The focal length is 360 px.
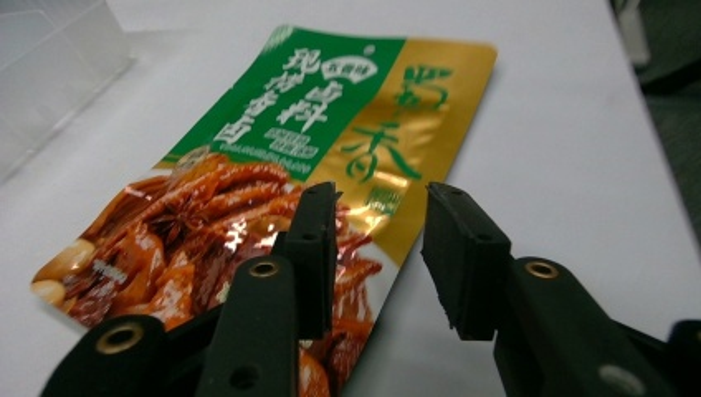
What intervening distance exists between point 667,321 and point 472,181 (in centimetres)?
8.5

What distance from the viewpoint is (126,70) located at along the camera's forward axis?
1.057ft

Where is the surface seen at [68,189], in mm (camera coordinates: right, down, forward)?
(-179, -6, 226)

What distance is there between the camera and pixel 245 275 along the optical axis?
0.222ft

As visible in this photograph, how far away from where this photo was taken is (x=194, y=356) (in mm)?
63

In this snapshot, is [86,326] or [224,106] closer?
[86,326]

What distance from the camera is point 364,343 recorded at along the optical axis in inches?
5.06

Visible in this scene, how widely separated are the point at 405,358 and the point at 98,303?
134 mm

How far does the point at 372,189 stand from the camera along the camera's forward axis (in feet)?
0.542

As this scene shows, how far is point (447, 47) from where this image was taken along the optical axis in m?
0.224

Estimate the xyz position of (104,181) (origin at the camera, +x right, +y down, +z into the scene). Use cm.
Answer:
(-15.4, -1.1, 22.4)

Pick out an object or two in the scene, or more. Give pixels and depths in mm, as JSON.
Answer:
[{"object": "pouch", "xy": [273, 181], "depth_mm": 174}]

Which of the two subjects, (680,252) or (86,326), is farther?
(86,326)

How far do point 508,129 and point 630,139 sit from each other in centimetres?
5.3

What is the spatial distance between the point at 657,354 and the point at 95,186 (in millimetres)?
268

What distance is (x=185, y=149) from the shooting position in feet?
0.697

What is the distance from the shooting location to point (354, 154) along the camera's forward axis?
7.02 inches

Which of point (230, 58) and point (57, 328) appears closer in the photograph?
point (57, 328)
